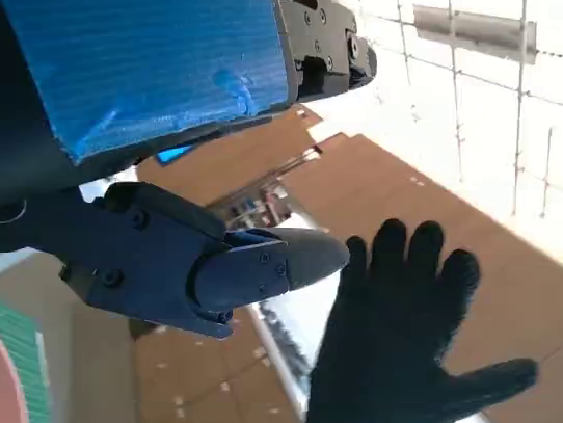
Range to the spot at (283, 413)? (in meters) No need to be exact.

about 2.22 m

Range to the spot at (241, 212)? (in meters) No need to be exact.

about 4.07 m

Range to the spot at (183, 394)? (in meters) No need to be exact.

about 2.50 m

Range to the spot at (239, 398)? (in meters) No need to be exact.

about 2.36 m

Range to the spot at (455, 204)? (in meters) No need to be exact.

about 3.02 m

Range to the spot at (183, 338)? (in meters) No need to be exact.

about 2.92 m

